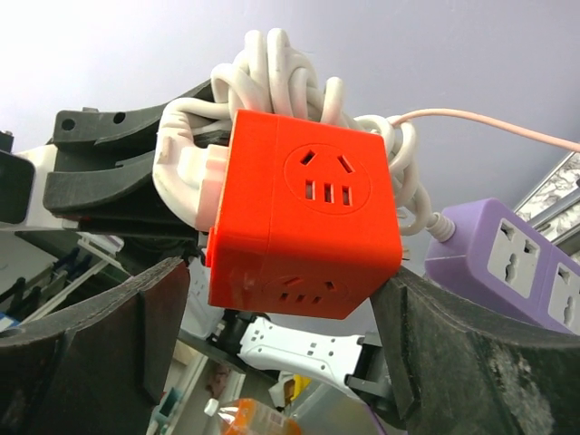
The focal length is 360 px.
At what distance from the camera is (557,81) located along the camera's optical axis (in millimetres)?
516

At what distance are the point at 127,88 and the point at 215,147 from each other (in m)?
0.57

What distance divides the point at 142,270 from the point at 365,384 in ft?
0.82

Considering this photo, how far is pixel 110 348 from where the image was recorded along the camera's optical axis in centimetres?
8.6

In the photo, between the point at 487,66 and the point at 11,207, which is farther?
the point at 487,66

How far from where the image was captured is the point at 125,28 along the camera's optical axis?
0.57 m

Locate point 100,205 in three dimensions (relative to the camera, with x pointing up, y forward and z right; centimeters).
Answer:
(0.8, 19.5, -10.6)

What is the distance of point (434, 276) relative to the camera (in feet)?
0.69

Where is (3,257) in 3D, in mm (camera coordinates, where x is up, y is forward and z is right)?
(-268, 2447, -2014)

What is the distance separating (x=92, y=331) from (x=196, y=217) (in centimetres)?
6.0

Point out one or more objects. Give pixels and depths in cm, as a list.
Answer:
- cube (304,213): 10.6 cm

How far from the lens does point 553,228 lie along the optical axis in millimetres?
452

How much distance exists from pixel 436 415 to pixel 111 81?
27.33 inches

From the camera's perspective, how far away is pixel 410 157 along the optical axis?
0.553 ft

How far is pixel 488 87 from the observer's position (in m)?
0.53

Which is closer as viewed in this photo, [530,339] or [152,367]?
[530,339]

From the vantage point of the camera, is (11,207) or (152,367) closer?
(152,367)

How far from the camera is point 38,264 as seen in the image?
2536mm
